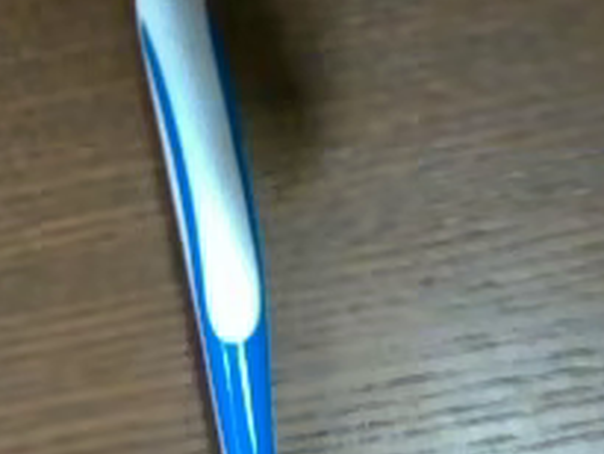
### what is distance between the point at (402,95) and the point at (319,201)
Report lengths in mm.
That's roughly 18 mm.

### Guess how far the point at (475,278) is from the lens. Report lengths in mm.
I'd say 138 mm.

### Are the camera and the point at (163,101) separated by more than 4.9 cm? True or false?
True

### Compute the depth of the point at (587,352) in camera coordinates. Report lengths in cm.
Close to 14.4 cm.

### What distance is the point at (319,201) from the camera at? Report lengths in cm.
13.2 cm, roughly.

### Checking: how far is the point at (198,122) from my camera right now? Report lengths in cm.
Around 11.5 cm.

